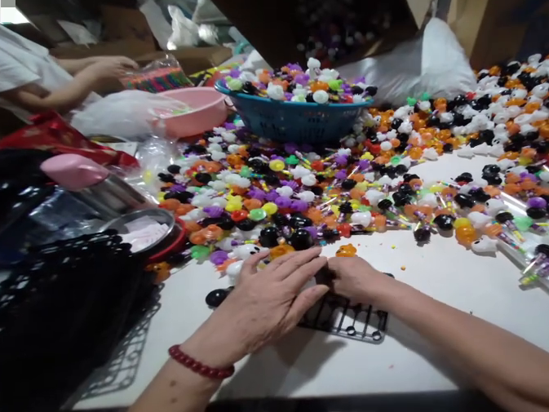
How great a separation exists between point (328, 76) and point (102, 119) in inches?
24.38

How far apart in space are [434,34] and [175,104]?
84.4cm

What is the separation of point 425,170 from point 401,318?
18.25 inches

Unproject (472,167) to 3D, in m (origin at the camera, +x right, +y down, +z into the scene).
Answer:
(0.485, -0.130, 0.528)

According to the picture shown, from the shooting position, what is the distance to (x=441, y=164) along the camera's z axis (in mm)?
574

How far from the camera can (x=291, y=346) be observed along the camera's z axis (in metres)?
0.381

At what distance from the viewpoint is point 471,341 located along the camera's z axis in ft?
0.750

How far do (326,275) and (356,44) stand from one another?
1046 millimetres

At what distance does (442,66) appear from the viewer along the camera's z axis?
63.1cm

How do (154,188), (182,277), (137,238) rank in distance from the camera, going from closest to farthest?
(182,277) < (137,238) < (154,188)

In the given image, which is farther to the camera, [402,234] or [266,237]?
[402,234]

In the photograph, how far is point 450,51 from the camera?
24.93 inches

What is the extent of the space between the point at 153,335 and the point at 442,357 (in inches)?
16.32

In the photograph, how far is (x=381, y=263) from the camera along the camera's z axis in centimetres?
43.1

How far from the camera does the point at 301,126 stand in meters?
0.605

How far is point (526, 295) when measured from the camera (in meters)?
0.306

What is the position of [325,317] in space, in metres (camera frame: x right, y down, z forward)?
(0.078, 0.224, 0.392)

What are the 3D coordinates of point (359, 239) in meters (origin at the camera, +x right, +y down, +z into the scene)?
(0.165, 0.089, 0.484)

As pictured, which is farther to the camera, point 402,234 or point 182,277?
point 182,277

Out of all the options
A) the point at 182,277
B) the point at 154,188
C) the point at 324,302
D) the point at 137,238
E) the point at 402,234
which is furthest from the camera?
the point at 154,188

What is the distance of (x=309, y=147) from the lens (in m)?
0.627

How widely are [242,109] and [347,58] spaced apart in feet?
1.929

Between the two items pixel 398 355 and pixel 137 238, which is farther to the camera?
pixel 137 238
